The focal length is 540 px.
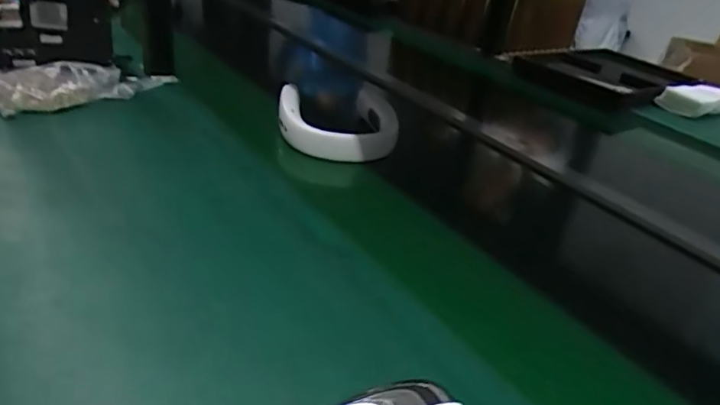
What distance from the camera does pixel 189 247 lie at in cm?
55.3

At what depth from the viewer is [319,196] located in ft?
2.606

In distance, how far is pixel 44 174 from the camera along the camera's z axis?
638mm

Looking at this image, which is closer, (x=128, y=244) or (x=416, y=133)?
(x=128, y=244)

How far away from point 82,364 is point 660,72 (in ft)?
5.165

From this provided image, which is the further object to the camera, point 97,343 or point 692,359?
point 692,359

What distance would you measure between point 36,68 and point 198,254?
1.443ft

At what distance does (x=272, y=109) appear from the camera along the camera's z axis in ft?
3.303

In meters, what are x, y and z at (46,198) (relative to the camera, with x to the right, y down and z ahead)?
(-0.349, -0.005, 0.601)

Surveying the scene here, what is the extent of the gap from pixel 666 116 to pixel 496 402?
3.867ft

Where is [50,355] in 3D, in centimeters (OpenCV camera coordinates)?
(-22.8, 11.3, 39.7)

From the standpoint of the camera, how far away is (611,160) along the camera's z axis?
59.33 inches

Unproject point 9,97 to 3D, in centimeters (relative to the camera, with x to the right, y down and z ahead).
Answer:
(-47.1, -14.1, 72.6)

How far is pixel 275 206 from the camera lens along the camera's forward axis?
647 mm

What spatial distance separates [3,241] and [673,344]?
2.048 metres

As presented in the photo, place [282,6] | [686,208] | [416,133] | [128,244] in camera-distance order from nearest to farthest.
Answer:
[128,244], [416,133], [686,208], [282,6]

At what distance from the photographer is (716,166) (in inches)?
57.39

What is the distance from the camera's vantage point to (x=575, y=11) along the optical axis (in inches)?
70.40

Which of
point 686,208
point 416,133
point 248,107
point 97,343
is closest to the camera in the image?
point 97,343

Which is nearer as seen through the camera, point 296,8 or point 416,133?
point 416,133

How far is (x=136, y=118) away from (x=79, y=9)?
20.1 centimetres

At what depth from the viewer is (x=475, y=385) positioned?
16.79 inches

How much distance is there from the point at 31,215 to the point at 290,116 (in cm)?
34.1
